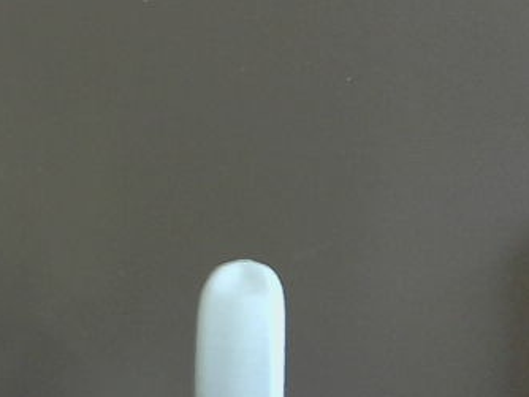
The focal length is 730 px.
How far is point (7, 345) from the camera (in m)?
0.328
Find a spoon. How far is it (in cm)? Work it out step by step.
Position in the image: (243, 393)
Edge pixels: (195, 388), (284, 388)
Size in the image = 284 - 195 = 89 px
Physical size ≈ 1.8 cm
Distance = focal length × physical size / size in the image = 730 × 1.8 / 89 = 14.8 cm
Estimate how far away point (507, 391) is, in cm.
28.2
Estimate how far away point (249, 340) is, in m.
0.144
